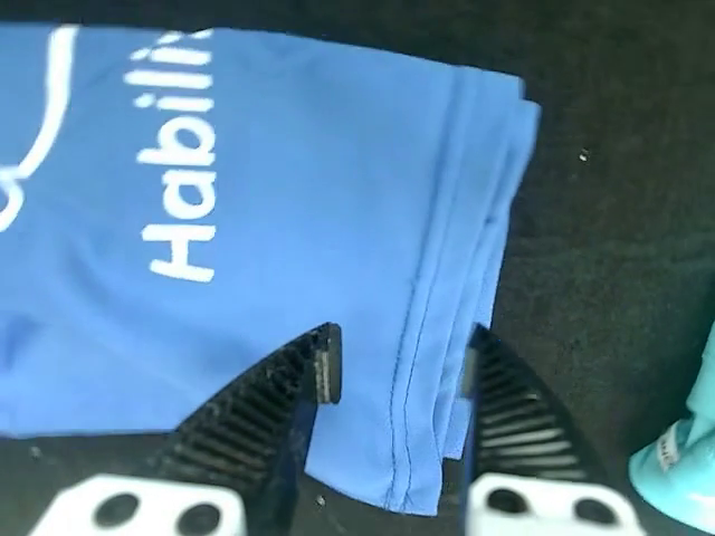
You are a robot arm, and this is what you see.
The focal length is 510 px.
Depth comparison of the point at <690, 229> and the point at <678, 56>: the farther is the point at <690, 229>.
The point at <202, 135> appears at a camera distance of 15 cm.
The camera sees the blue shirt at <279, 168> at a depth of 15 cm.
